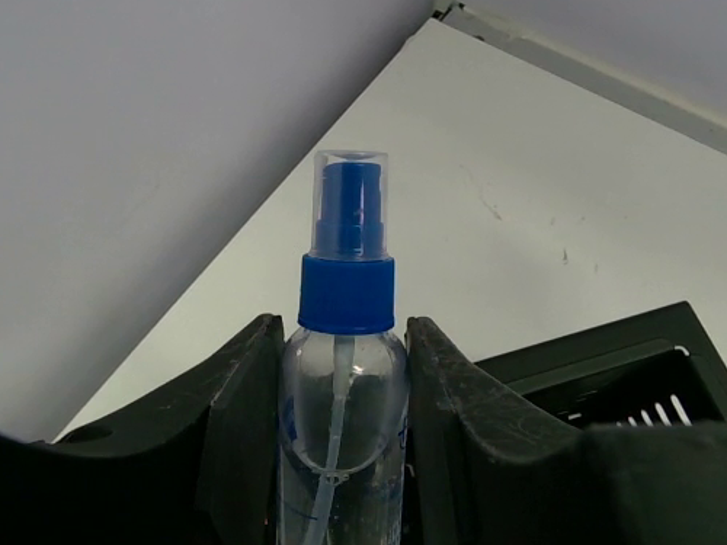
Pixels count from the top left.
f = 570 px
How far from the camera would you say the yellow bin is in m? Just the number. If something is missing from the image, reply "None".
None
Does the photo show a spray bottle? (yes/no)
yes
distance point <410, 404> and point <461, 130>
Measure in m. Just the number.
0.30
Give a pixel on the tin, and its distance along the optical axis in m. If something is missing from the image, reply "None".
None
Say the depth of point <557, 319>. Measure in m. Just the number.
0.33
